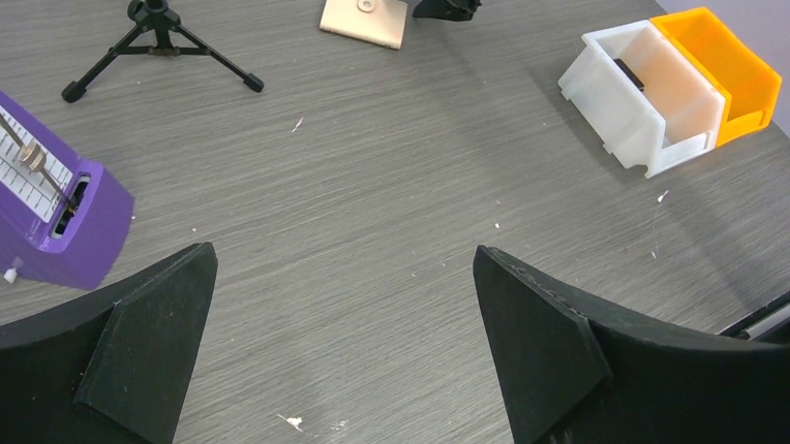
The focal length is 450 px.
Question: A vertical line starts at the photo's centre and slides sideways. To cross the metronome before reaching a side edge, which way should it slide, left or right?
Answer: Left

Question: With pixel columns counted from the left edge, is the orange bin @ x=733, y=69's column minus the centre column positive or negative?
Answer: Positive

Question: Sweeping your eyes across from the right edge, would the metronome be seen before or after the midpoint?
Answer: After

